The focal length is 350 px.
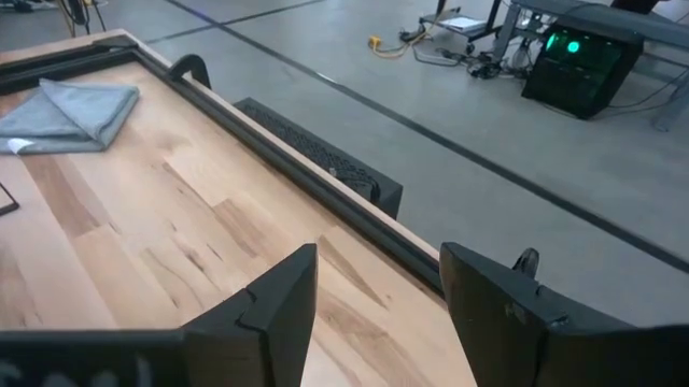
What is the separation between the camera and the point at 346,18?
3.34 m

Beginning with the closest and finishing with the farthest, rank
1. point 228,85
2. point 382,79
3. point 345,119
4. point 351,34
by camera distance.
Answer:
point 345,119 → point 228,85 → point 382,79 → point 351,34

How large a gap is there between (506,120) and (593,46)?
64.6cm

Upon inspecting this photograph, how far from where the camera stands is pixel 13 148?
443mm

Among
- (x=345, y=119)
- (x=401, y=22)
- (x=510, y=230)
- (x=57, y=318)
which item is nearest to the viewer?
(x=57, y=318)

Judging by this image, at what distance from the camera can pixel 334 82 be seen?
8.042 ft

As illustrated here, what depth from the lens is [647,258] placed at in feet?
4.86

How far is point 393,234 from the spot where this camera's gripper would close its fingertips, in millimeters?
269

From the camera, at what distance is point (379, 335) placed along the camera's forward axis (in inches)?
12.12

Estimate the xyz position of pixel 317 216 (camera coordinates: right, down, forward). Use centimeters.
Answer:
(-3.3, 2.4, 40.5)

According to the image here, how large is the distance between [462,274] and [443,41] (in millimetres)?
3417

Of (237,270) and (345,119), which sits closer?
(237,270)

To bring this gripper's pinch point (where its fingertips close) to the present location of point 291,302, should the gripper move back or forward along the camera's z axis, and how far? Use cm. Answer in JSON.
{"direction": "back", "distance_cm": 3.5}

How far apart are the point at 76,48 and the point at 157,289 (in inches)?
22.69

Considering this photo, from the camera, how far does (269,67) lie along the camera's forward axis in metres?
2.56

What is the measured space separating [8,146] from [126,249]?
260 mm

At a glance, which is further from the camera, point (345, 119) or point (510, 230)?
point (345, 119)

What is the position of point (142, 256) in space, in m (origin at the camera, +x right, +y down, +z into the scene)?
(-0.207, 0.062, 0.353)

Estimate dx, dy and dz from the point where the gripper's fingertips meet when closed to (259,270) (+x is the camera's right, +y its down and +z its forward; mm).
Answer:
(-96, 56, 240)

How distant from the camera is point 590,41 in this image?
2.08 m

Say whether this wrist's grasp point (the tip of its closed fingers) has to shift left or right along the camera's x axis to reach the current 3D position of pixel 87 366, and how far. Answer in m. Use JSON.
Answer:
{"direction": "left", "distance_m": 0.037}

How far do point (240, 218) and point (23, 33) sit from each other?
11.834ft

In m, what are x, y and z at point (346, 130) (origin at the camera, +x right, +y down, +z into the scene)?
(0.003, -0.380, 2.047)

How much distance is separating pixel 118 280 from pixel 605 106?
2.88 m

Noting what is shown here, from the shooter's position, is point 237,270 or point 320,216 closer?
point 237,270

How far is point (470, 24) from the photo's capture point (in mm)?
3013

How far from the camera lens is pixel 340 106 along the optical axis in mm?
2228
